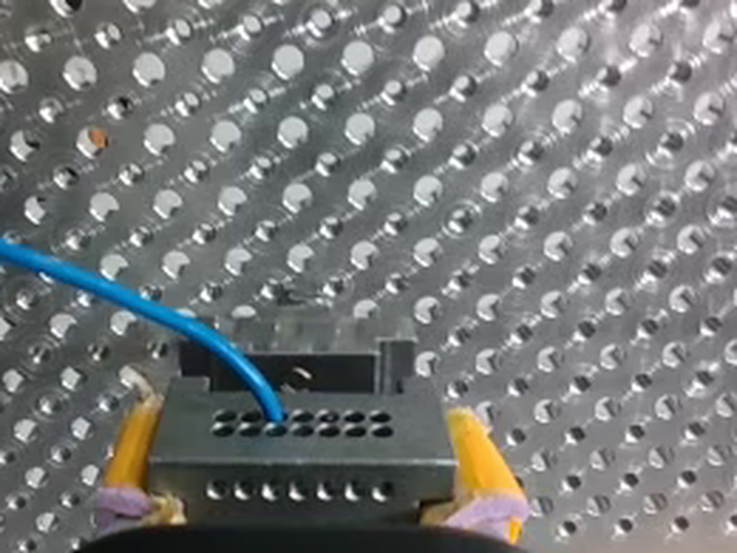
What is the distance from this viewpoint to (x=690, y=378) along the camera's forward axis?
0.295m

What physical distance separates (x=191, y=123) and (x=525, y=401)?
14.4 centimetres

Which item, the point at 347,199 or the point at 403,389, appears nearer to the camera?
the point at 403,389

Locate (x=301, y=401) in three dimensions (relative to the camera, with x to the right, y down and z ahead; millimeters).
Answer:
(-11, 20, 139)

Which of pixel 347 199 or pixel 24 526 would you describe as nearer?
pixel 347 199

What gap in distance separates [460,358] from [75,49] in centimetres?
15.4

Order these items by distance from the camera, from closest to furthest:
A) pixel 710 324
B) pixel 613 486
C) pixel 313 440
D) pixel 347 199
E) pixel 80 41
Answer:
pixel 313 440
pixel 80 41
pixel 347 199
pixel 710 324
pixel 613 486

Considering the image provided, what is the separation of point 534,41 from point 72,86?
0.133 meters

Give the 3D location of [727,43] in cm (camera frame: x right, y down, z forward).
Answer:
(10.0, -6.5, 25.2)

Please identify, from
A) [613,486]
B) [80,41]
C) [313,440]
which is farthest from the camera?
[613,486]

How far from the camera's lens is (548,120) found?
0.257 m

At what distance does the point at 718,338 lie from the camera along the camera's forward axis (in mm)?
289

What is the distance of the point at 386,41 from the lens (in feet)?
0.805

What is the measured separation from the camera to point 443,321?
0.281 meters

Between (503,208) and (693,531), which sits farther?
(693,531)

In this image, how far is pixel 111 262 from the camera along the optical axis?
0.268m

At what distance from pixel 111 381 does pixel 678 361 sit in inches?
7.47

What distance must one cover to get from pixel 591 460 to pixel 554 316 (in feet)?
0.197

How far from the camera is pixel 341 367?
0.139m

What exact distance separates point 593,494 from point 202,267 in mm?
162

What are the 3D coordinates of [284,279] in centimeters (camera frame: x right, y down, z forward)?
(-2.7, 0.1, 27.2)

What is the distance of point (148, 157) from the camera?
0.254 m

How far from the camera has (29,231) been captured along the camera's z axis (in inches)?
10.26
